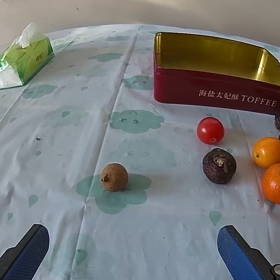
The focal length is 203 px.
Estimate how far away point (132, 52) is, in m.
0.376
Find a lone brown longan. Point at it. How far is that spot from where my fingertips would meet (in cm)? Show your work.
Where the fingertips would meet: pixel (132, 219), depth ≈ 13.1 cm
Lone brown longan: pixel (115, 177), depth ≈ 17.3 cm
Ahead = object depth - fingertip depth = 17.3 - 13.1 = 4.2 cm
Right of the fingertips ≈ -1.5 cm
Down from the fingertips ≈ -2.6 cm
Total distance = √(ahead² + right² + down²) = √(4.2² + (-1.5)² + (-2.6)²) = 5.2 cm
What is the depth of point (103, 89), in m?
0.291
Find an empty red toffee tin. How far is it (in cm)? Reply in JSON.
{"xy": [228, 94], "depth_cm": 23.2}
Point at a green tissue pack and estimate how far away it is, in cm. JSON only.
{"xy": [21, 61], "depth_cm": 30.6}
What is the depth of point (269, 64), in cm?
29.7
